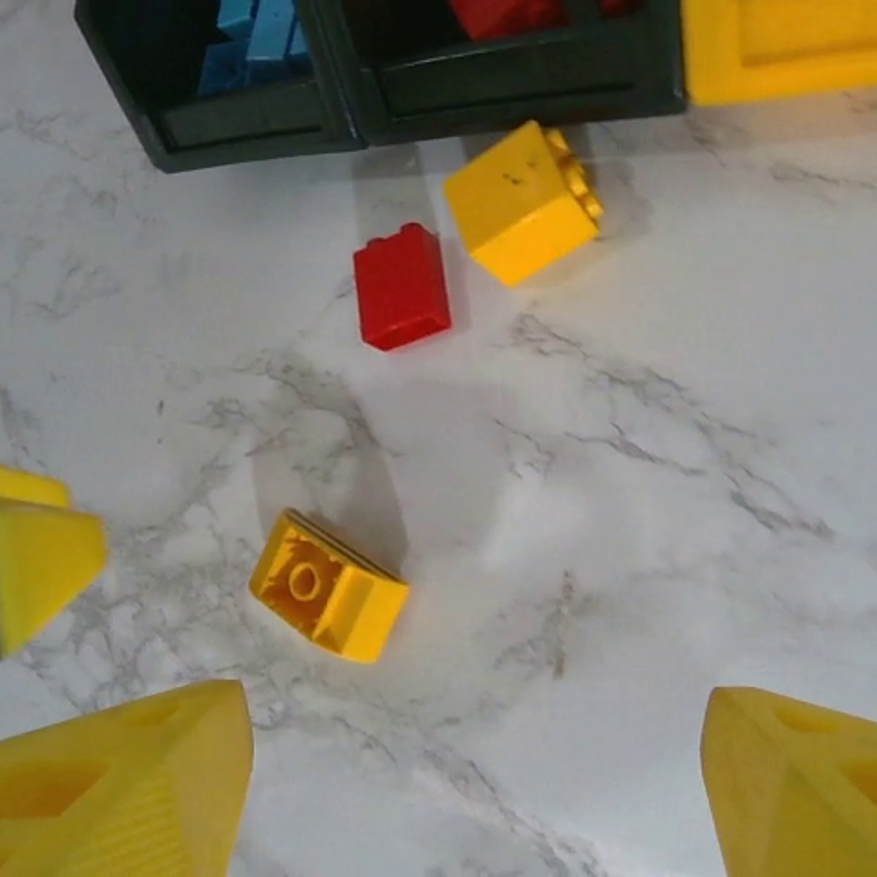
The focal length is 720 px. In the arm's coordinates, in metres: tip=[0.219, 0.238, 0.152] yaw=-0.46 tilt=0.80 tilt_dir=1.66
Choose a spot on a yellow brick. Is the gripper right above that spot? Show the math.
Yellow brick: pixel (523, 205)
Going straight down, the gripper lands at: (701, 660)
Gap right in the picture ≈ -0.039 m
Gap up in the picture ≈ 0.140 m
Picture right, in the arm's axes = (cos(yaw), sin(yaw)) = (cos(-0.46), sin(-0.46)) = (0.896, -0.444)
Picture up, in the arm's axes = (-sin(yaw), cos(yaw)) = (0.444, 0.896)
Move = gap right * picture right + gap up * picture up = -0.039 * (0.896, -0.444) + 0.140 * (0.444, 0.896) = (0.027, 0.143) m
Goal = tip + move = (0.219, 0.238) + (0.027, 0.143) = (0.246, 0.381) m
Distance to move = sqrt(0.027^2 + 0.143^2) = 0.146 m
Lined up (within 0.02 m)? 0.146 >= 0.02, so no
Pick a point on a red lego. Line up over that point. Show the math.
Red lego: pixel (402, 293)
Going straight down, the gripper lands at: (701, 660)
Gap right in the picture ≈ -0.096 m
Gap up in the picture ≈ 0.129 m
Picture right, in the arm's axes = (cos(yaw), sin(yaw)) = (cos(-0.46), sin(-0.46)) = (0.896, -0.444)
Picture up, in the arm's axes = (-sin(yaw), cos(yaw)) = (0.444, 0.896)
Move = gap right * picture right + gap up * picture up = -0.096 * (0.896, -0.444) + 0.129 * (0.444, 0.896) = (-0.029, 0.158) m
Goal = tip + move = (0.219, 0.238) + (-0.029, 0.158) = (0.190, 0.396) m
Distance to move = sqrt((-0.029)^2 + 0.158^2) = 0.161 m
Lined up before the move (within 0.02 m)? 0.161 >= 0.02, so no
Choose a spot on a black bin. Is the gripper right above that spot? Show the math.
Black bin: pixel (419, 83)
Going straight down, the gripper lands at: (701, 660)
Gap right in the picture ≈ -0.074 m
Gap up in the picture ≈ 0.191 m
Picture right, in the arm's axes = (cos(yaw), sin(yaw)) = (cos(-0.46), sin(-0.46)) = (0.896, -0.444)
Picture up, in the arm's axes = (-sin(yaw), cos(yaw)) = (0.444, 0.896)
Move = gap right * picture right + gap up * picture up = -0.074 * (0.896, -0.444) + 0.191 * (0.444, 0.896) = (0.019, 0.204) m
Goal = tip + move = (0.219, 0.238) + (0.019, 0.204) = (0.238, 0.442) m
Distance to move = sqrt(0.019^2 + 0.204^2) = 0.205 m
Lined up (within 0.02 m)? 0.205 >= 0.02, so no
